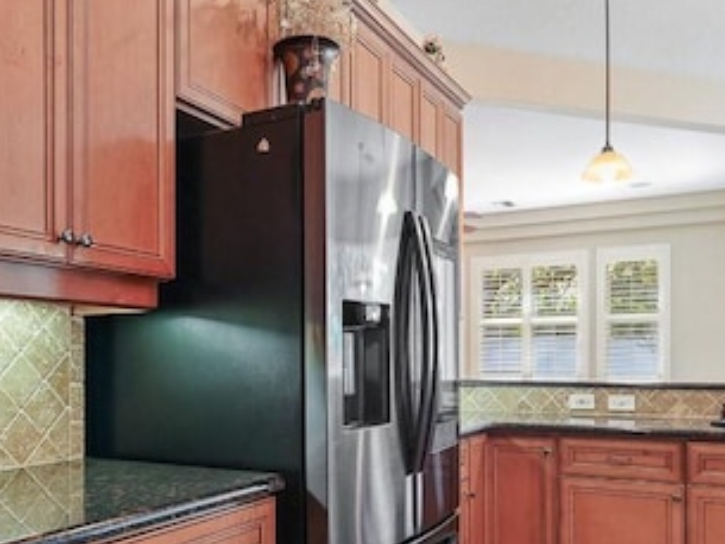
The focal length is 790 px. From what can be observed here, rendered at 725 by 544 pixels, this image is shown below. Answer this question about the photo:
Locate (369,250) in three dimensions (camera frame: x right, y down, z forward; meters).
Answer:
(0.01, -0.05, 2.01)

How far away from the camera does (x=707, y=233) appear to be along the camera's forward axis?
7.82 metres

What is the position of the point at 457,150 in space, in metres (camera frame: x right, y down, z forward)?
(0.43, -0.55, 3.76)

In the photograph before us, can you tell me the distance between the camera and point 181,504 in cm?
146

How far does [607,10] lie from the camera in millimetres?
3683

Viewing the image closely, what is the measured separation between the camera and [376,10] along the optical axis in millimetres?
2843

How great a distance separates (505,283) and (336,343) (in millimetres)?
6969

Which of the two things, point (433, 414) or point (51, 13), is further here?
point (433, 414)

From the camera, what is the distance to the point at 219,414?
1.90m

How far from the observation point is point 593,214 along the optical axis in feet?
26.7

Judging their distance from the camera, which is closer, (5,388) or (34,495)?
(34,495)

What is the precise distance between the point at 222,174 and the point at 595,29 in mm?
2557

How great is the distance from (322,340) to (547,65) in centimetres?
296

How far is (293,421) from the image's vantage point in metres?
1.81

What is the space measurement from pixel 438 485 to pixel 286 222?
0.99 metres

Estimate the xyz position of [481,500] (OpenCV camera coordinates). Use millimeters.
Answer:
(497, 974, 3320)

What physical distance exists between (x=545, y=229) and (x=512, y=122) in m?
3.32

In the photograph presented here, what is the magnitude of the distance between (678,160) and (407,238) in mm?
4804

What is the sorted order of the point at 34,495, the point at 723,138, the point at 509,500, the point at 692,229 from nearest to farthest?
the point at 34,495, the point at 509,500, the point at 723,138, the point at 692,229

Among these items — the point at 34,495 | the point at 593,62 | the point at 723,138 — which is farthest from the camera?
the point at 723,138

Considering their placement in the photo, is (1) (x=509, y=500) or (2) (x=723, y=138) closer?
(1) (x=509, y=500)

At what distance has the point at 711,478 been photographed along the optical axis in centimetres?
312

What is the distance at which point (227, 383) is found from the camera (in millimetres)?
1894
